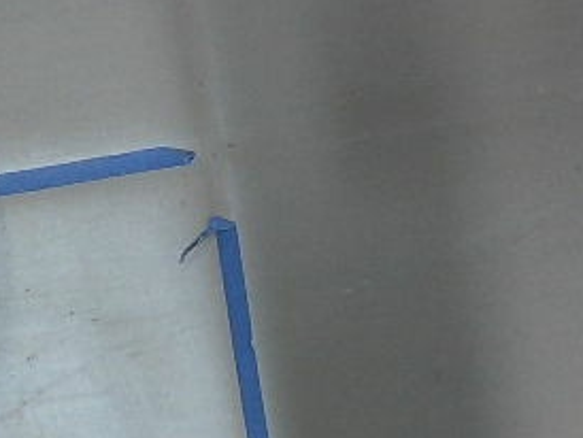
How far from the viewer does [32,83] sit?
1.438 feet

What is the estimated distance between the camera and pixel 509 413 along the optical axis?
47.2 centimetres

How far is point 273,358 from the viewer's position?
0.462 meters

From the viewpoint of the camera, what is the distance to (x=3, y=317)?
1.483 ft

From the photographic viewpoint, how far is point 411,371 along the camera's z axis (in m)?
0.466

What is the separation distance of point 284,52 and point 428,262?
11.6cm

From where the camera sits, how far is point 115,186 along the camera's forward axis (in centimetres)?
44.7

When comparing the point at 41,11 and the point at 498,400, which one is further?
the point at 498,400

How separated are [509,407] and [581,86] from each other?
0.492 ft

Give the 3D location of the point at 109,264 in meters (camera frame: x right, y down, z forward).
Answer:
(-0.084, 0.021, 0.451)

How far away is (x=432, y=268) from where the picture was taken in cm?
46.0

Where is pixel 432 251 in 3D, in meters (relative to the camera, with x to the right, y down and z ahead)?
(0.064, 0.015, 0.459)

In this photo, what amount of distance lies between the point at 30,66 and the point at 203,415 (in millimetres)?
179

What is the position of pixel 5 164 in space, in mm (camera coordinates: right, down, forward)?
(-129, -25, 443)

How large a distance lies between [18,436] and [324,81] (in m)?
0.219

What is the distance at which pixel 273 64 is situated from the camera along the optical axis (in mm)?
443

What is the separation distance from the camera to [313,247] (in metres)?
0.455

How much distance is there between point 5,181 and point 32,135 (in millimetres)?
25
